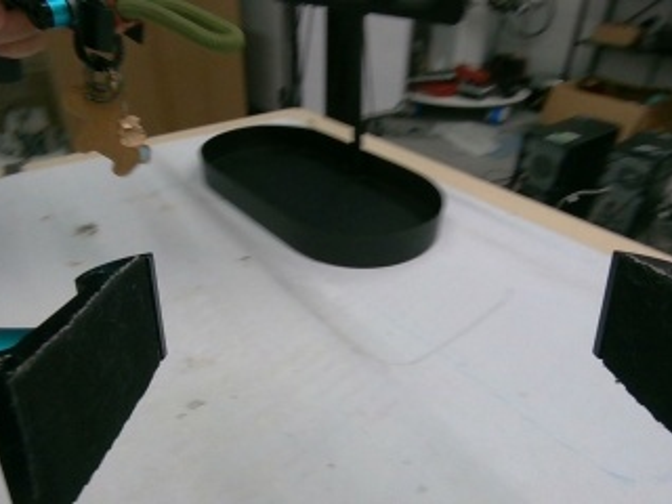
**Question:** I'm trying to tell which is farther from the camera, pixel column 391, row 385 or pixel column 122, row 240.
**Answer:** Pixel column 122, row 240

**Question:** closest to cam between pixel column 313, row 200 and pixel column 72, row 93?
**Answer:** Pixel column 72, row 93

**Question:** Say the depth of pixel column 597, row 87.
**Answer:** 2427 mm

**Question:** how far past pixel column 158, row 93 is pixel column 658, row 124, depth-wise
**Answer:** 702 mm

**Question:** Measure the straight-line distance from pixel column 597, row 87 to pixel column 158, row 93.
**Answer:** 2216 mm

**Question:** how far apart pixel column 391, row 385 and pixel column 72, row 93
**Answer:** 250 mm

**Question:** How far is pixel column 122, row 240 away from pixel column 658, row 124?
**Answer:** 2539 mm

